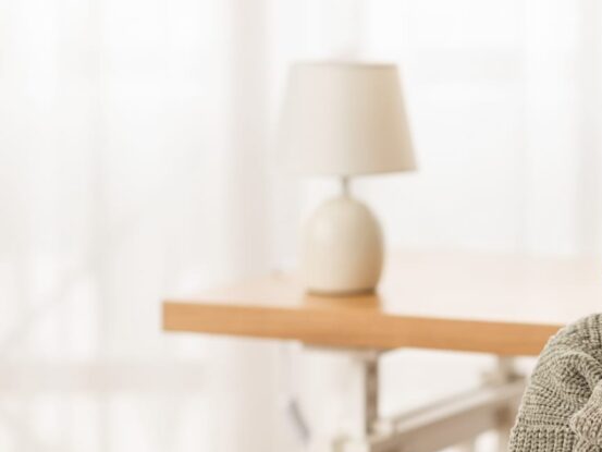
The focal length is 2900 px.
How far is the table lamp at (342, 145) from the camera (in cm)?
333.9
